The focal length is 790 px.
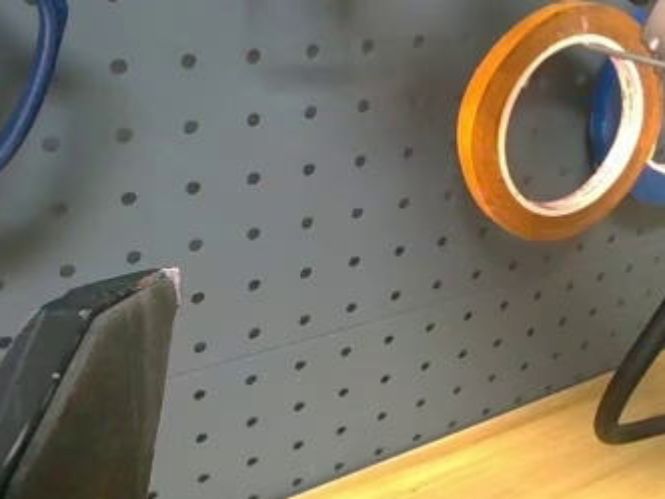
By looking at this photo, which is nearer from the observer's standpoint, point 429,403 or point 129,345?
point 129,345

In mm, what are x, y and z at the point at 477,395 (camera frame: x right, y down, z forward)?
(83, 83, 444)

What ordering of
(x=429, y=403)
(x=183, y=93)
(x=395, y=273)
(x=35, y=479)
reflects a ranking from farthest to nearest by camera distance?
(x=429, y=403) → (x=395, y=273) → (x=183, y=93) → (x=35, y=479)

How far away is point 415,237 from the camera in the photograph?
0.364 meters

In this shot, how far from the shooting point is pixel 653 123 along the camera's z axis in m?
0.345

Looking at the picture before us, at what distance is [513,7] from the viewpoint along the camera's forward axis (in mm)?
328

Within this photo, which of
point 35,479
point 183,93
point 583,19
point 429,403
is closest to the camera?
point 35,479

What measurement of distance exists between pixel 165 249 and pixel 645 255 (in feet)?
0.964

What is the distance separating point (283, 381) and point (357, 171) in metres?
0.106

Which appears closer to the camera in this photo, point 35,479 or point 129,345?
point 35,479

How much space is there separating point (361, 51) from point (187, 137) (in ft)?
0.247

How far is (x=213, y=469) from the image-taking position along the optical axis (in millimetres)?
371

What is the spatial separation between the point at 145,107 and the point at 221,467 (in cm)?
18.1

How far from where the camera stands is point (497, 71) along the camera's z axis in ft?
0.995

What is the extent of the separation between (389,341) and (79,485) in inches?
12.57

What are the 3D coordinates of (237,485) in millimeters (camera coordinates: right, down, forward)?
(-45, 114, 384)

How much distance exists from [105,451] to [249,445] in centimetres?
30.5

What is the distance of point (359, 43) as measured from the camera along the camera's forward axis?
30.2 cm

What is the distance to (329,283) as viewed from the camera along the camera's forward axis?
13.89 inches

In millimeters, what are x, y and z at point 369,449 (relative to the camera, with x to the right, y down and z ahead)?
(20, 107, 420)

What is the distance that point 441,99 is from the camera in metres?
0.333

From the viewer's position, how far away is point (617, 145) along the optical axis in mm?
352
